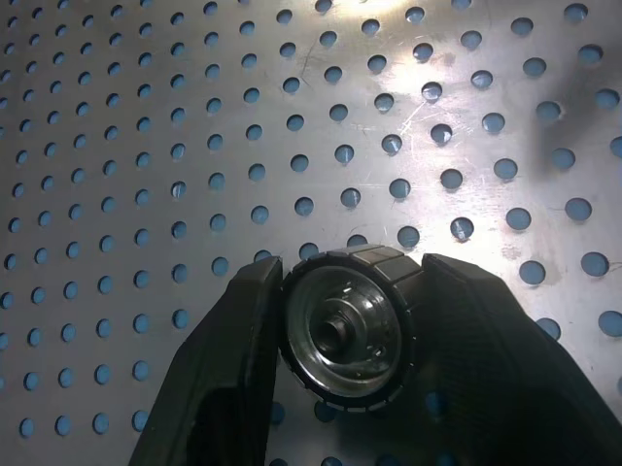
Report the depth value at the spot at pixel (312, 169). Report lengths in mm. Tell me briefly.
Roughly 122 mm.
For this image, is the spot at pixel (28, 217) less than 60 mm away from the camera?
no
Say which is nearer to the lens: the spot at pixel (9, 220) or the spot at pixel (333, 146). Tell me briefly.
The spot at pixel (333, 146) sits closer.
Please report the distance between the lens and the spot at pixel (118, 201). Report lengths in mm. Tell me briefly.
Depth: 138 mm.
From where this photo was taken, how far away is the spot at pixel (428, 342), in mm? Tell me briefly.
Somewhere near 96 mm.
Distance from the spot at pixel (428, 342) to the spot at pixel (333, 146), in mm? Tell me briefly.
It's about 66 mm.
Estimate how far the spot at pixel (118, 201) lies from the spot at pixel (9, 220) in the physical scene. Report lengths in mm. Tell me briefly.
I get 53 mm.
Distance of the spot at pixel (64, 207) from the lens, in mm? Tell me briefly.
144 mm or so.
